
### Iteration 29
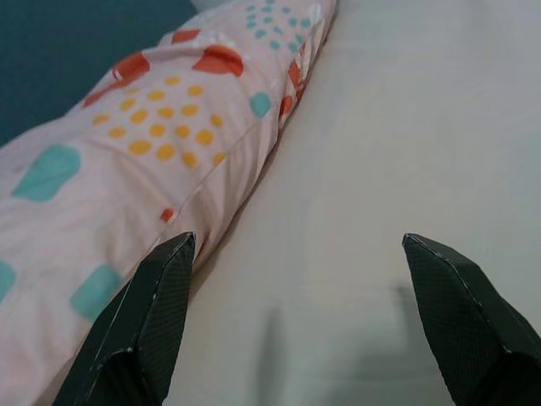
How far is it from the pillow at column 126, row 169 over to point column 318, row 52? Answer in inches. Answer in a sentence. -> The 3D distance between the pillow at column 126, row 169 and point column 318, row 52 comes to 11.6 in.
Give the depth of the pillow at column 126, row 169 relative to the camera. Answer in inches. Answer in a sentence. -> The camera depth at the pillow at column 126, row 169 is 8.7 in.

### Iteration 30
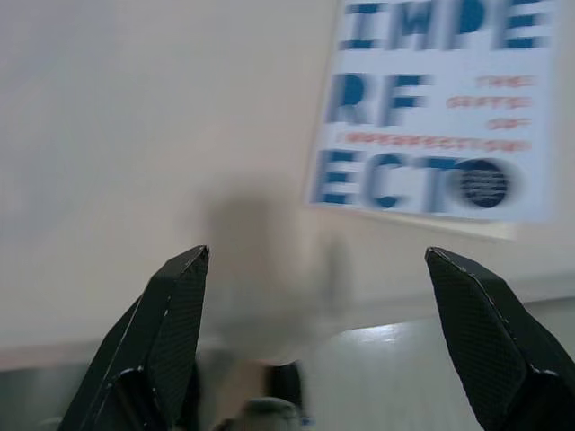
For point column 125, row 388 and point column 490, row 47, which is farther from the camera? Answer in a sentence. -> Between point column 125, row 388 and point column 490, row 47, the more distant from the lens is point column 490, row 47.
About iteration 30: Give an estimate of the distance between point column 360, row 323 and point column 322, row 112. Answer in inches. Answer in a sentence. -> Point column 360, row 323 and point column 322, row 112 are 6.2 in apart.

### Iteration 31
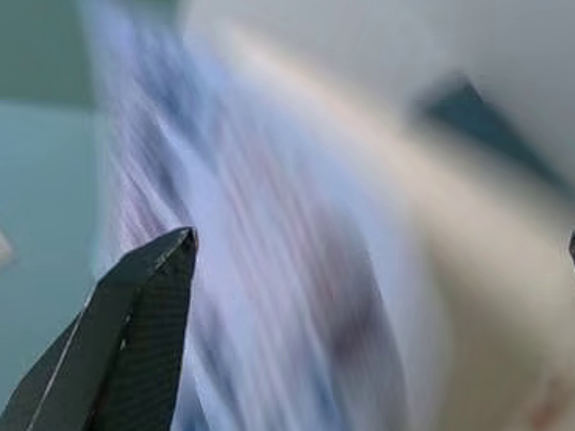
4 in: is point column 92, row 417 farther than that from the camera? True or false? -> false
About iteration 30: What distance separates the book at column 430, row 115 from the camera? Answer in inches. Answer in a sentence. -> From the lens, the book at column 430, row 115 is about 10.1 in away.
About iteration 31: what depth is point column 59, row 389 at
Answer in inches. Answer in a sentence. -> Point column 59, row 389 has a depth from the camera of 2.9 in.
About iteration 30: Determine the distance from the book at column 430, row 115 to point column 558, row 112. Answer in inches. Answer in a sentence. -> The distance separating the book at column 430, row 115 and point column 558, row 112 is roughly 3.1 in.
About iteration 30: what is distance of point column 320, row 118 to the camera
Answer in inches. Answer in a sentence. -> The distance between the lens and point column 320, row 118 is 10.9 in.
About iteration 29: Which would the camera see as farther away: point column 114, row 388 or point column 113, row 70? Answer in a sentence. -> Between point column 114, row 388 and point column 113, row 70, the object deeper in the scene is point column 113, row 70.
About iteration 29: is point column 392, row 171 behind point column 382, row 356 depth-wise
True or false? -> true
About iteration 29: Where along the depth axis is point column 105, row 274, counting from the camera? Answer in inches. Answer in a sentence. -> Measured from the camera, point column 105, row 274 is 7.2 in away.
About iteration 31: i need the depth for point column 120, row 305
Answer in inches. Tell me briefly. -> Point column 120, row 305 is at a depth of 3.3 in.
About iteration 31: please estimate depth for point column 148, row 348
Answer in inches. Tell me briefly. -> Point column 148, row 348 sits 3.4 in from the camera.
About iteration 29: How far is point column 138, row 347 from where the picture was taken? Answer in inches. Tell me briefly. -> The camera depth at point column 138, row 347 is 2.6 in.
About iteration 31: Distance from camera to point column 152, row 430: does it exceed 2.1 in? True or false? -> true
